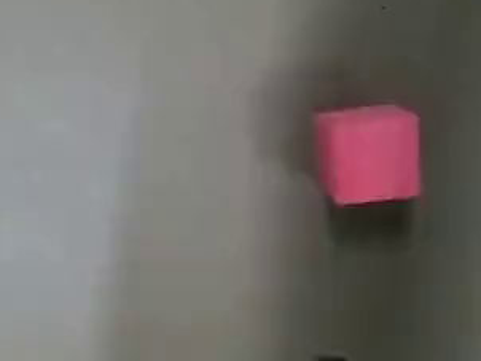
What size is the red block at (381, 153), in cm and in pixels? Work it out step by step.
True size: about 7.1 cm
Edges: (318, 159), (420, 150)
Size in the image = sqrt((420 - 318)^2 + (159 - 150)^2) = 102 px
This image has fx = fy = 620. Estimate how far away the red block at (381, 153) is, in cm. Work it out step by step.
Distance = focal length * true size / size in the image = 620 * 7.1 / 102 = 43.2 cm
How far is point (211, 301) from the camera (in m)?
0.532
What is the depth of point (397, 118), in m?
0.434
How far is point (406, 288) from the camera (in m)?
0.522
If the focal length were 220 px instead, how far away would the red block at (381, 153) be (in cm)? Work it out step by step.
Distance = focal length * true size / size in the image = 220 * 7.1 / 102 = 15.3 cm
